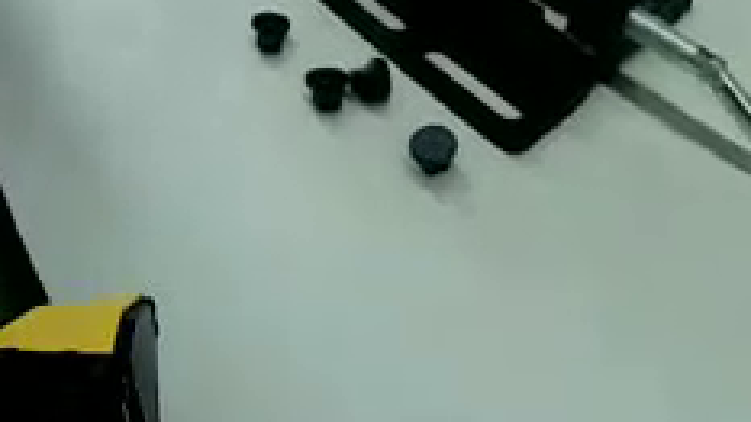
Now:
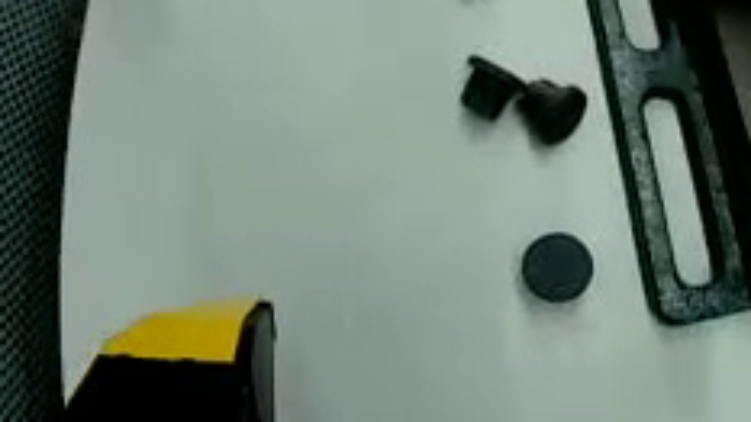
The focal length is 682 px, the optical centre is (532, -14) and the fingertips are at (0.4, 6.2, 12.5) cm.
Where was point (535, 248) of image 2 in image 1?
[414, 141]
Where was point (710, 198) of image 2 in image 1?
[490, 75]
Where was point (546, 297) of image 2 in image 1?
[435, 168]
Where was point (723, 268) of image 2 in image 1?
[526, 109]
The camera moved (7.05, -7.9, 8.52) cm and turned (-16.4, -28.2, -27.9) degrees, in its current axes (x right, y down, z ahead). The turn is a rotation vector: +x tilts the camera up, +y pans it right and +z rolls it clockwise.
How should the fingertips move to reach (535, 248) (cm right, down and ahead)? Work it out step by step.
Match in image 1: (414, 141)
Lens distortion: small
Without the rotation = (414, 141) rotated by (16.4, 28.2, 27.9) degrees = (734, -42)
Disparity in y = -42 - 248 = -290 px
Pixels from centre = -42 - (-14) = -28 px
Depth = (focal length × move down - pixels from centre × move ahead) / disparity = (682 × (-7.9) - (-28) × 8.52) / (-290) = (-5387.8 - (-238.56)) / (-290) = -5149.24 / (-290) = 17.8 cm
Right of the camera ≈ 0.1 cm
Down from the camera ≈ 7.2 cm
From the fingertips = (right, down, depth) - fingertips = (0.1, 7.2, 17.8) - (0.4, 6.2, 12.5) = (-0.3, 1.0, 5.3) cm
Between the fingers? no
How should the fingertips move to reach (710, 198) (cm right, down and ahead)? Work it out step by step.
Match in image 1: (490, 75)
Lens distortion: significant, but it mostly cancels in the depth
Without the rotation = (490, 75) rotated by (16.4, 28.2, 27.9) degrees = (842, -64)
Disparity in y = -64 - 198 = -262 px
Pixels from centre = -64 - (-14) = -50 px
Depth = (focal length × move down - pixels from centre × move ahead) / disparity = (682 × (-7.9) - (-50) × 8.52) / (-262) = (-5387.8 - (-426)) / (-262) = -4961.8 / (-262) = 18.9 cm
Right of the camera ≈ 5.2 cm
Down from the camera ≈ 6.2 cm
From the fingertips = (right, down, depth) - fingertips = (5.2, 6.2, 18.9) - (0.4, 6.2, 12.5) = (4.8, 0.0, 6.4) cm
Between the fingers? no
